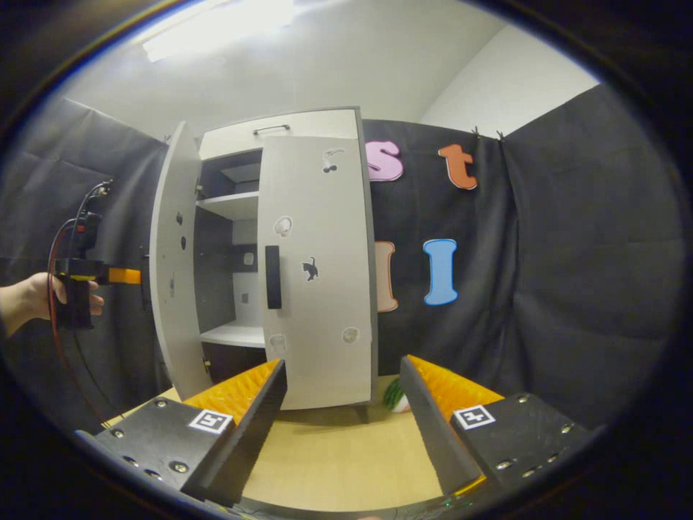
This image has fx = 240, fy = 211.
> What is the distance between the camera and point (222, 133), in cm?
56.8 centimeters, roughly.
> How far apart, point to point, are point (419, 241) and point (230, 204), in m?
Around 0.734 meters, point to point.
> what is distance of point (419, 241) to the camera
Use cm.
Approximately 93.1 centimeters.
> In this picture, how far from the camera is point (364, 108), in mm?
It's 1950 millimeters away.
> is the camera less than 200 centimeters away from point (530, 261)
Yes.
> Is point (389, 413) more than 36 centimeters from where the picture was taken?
Yes.
